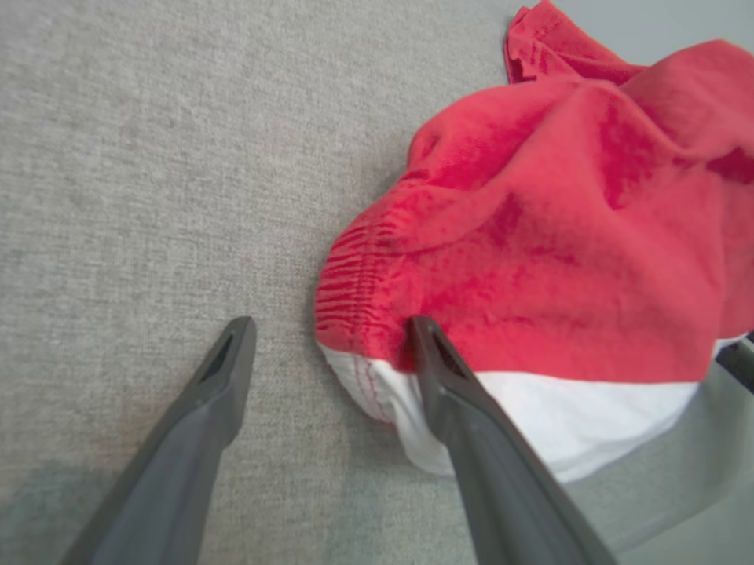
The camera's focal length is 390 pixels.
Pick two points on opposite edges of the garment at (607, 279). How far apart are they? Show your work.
Physical size ≈ 11.5 cm
Opposite edges: (424, 125), (708, 364)
Size in pixels = √((708 - 424)² + (364 - 125)²) = 371 px
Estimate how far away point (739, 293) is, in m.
0.161
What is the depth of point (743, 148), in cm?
11.8
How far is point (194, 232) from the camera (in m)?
0.099
